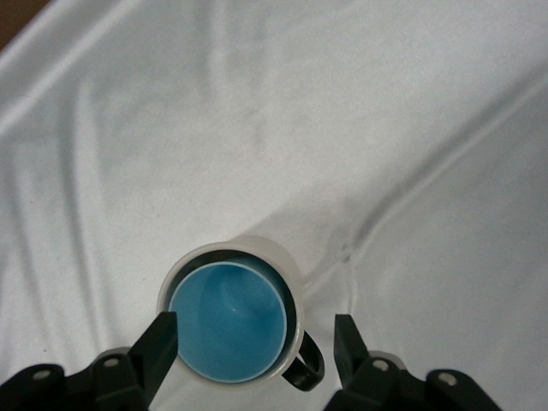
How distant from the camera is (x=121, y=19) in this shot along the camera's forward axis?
0.974 ft

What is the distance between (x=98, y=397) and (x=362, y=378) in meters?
0.076

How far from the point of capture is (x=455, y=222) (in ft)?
0.878

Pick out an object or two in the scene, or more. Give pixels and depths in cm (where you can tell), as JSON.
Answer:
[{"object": "white mug", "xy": [258, 253]}, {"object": "blue cup", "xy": [228, 321], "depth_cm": 23.4}]

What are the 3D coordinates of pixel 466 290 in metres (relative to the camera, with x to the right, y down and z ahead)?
(0.155, 0.067, 0.268)

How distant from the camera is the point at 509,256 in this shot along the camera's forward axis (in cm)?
26.4

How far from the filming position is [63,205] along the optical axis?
12.15 inches

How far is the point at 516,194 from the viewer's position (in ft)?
0.858

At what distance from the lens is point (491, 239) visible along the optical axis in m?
0.265

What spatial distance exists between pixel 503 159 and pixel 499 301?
11.4 cm

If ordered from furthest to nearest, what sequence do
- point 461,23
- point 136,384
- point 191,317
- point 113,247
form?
point 113,247
point 461,23
point 191,317
point 136,384

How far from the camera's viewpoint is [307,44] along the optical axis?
0.278 m

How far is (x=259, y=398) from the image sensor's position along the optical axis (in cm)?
29.3

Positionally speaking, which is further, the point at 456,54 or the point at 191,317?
the point at 456,54

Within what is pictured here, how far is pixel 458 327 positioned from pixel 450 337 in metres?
0.011

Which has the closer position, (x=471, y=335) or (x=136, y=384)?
(x=136, y=384)

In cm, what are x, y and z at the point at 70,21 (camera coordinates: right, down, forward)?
(-18.7, -17.0, 29.9)

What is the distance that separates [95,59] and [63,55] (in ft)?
0.101
